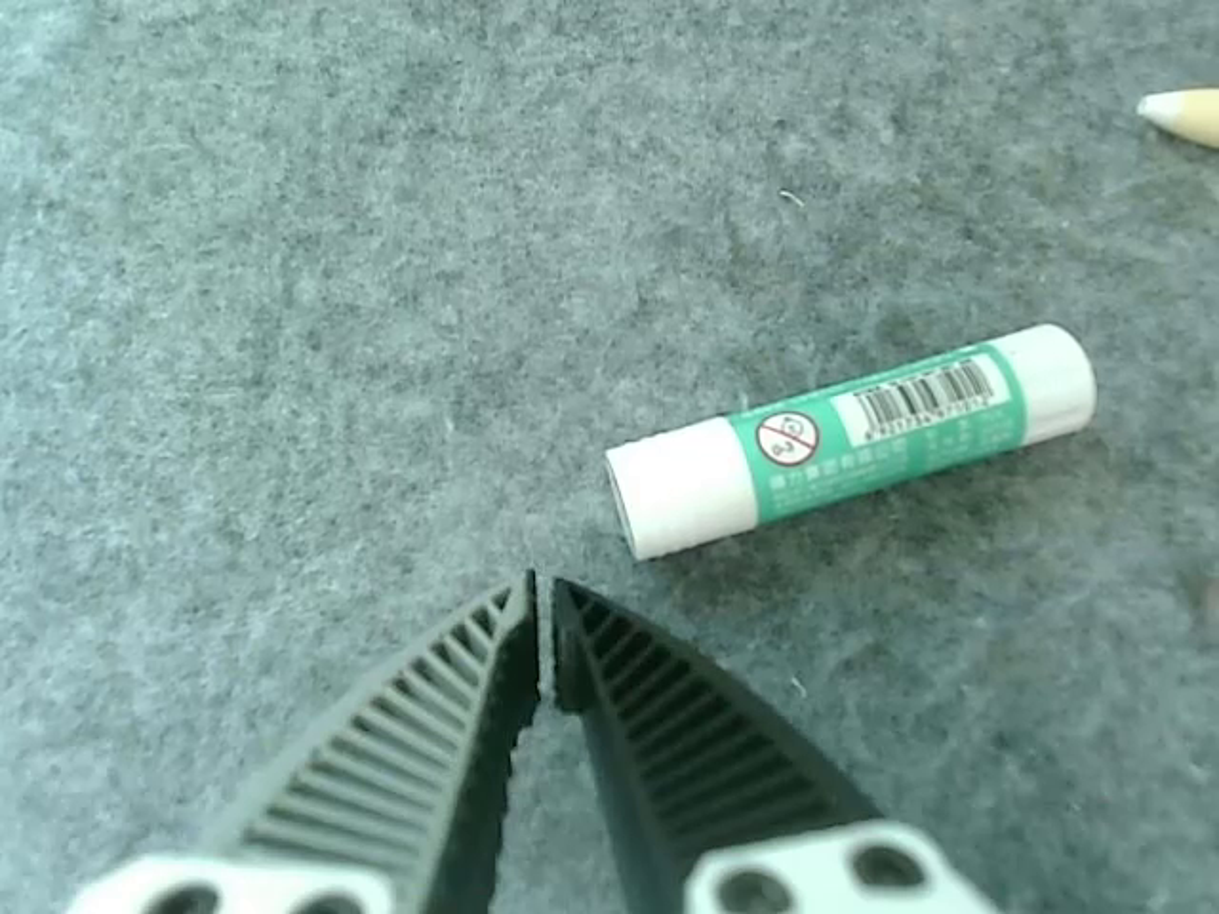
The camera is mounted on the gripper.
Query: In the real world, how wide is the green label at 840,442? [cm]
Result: I'd put it at 1.8 cm.
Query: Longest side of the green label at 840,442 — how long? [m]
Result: My estimate is 0.046 m.
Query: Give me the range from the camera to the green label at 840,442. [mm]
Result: The green label at 840,442 sits about 139 mm away.
